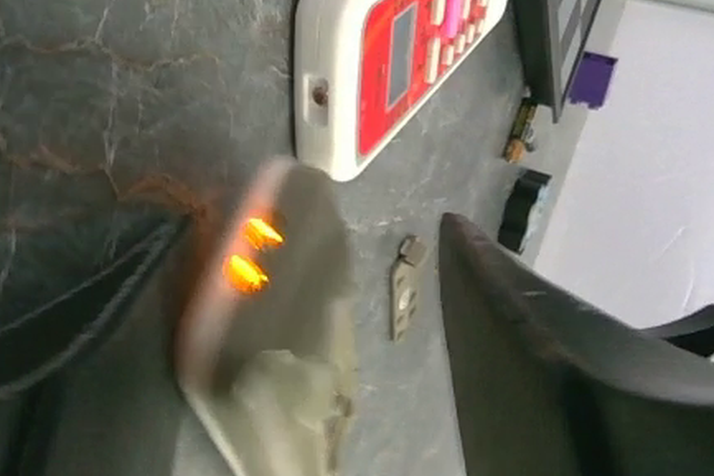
What is the forward (approach-axis) distance from the jaw tips to the red-and-white remote located at (399, 10)? Round it. -> About 0.06 meters.
Is the red-and-white remote located at (399, 10) within 0.047 meters of the gripper's line of approach? Return a boolean. -> True
